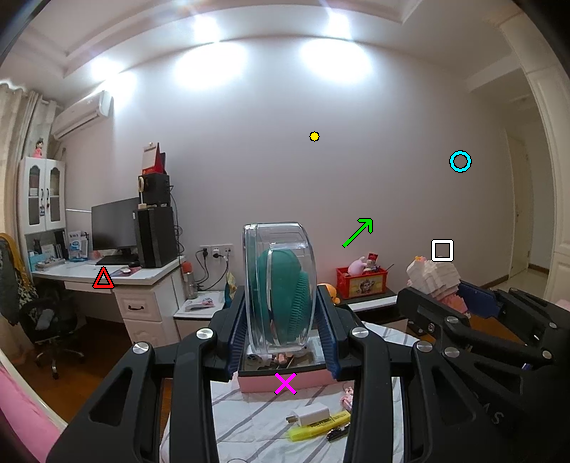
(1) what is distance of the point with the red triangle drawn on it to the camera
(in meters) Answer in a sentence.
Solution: The photo places the point with the red triangle drawn on it at a depth of 0.96 m.
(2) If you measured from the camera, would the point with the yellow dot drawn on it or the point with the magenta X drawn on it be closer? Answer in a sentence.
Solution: Of the point with the yellow dot drawn on it and the point with the magenta X drawn on it, the shallower in depth is the point with the magenta X drawn on it.
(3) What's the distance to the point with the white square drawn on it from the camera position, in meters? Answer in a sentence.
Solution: Along the camera's viewing axis, the point with the white square drawn on it is 1.61 m out.
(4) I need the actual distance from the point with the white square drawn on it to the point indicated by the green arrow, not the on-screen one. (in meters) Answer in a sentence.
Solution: The distance of the point with the white square drawn on it from the point indicated by the green arrow is about 0.86 m.
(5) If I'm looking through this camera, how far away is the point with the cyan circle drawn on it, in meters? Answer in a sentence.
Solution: The scene depth at the point with the cyan circle drawn on it is 1.53 m.
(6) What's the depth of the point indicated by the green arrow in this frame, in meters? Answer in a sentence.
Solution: The camera's distance to the point indicated by the green arrow comes out to 1.54 m.
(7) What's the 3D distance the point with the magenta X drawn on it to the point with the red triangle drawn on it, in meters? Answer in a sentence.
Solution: From the point with the magenta X drawn on it to the point with the red triangle drawn on it it is 1.21 m.
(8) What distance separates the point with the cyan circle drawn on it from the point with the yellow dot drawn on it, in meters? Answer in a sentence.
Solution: The estimated distance from the point with the yellow dot drawn on it to the point with the cyan circle drawn on it is 1.53 m.
